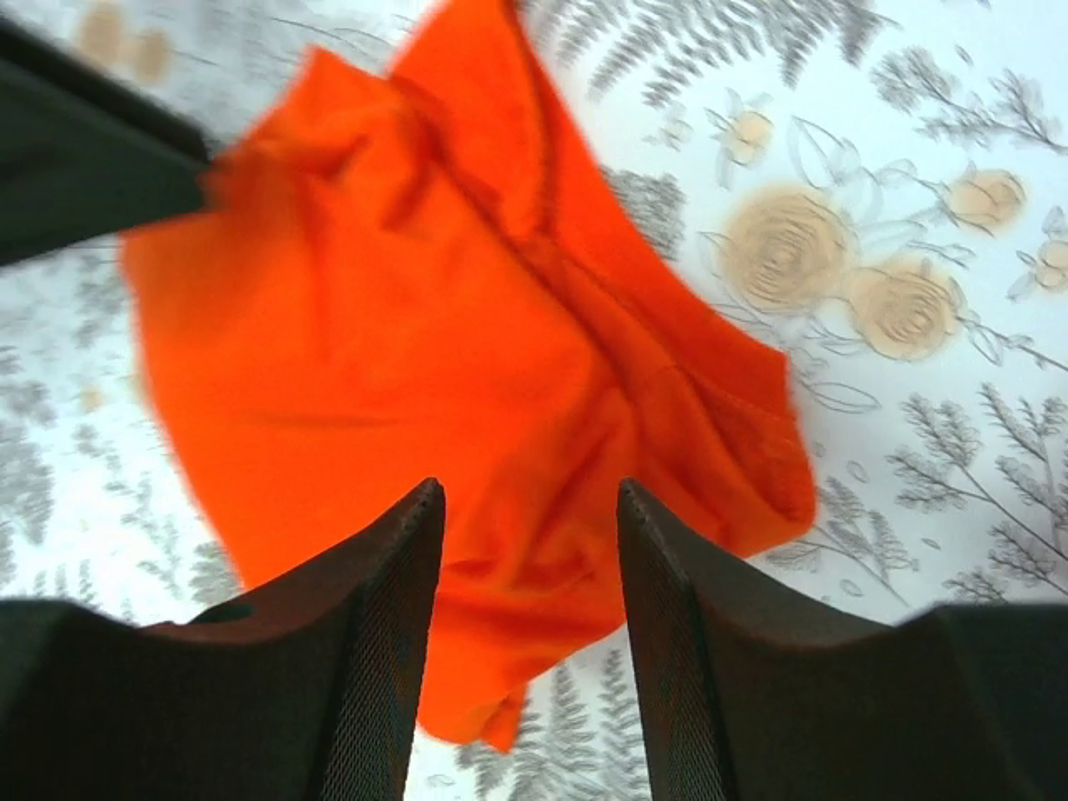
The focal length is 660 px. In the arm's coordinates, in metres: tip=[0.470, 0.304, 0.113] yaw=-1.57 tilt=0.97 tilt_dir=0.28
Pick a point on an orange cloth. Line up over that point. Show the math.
Orange cloth: at (418, 291)
Where the gripper would land: (602, 477)
Error right in the image ≈ -0.052 m
Error up in the image ≈ 0.057 m
Image right, in the arm's axes = (cos(yaw), sin(yaw)) = (cos(-1.57), sin(-1.57)) = (0.001, -1.000)
Image up, in the arm's axes = (-sin(yaw), cos(yaw)) = (1.000, 0.001)
Move = error right × image right + error up × image up = -0.052 × (0.001, -1.000) + 0.057 × (1.000, 0.001) = (0.057, 0.052) m
Target = tip + move = (0.470, 0.304) + (0.057, 0.052) = (0.527, 0.356) m
Distance to move = √(0.057² + 0.052²) = 0.077 m
Lined up before the move (within 0.02 m)? 0.077 ≥ 0.02, so no
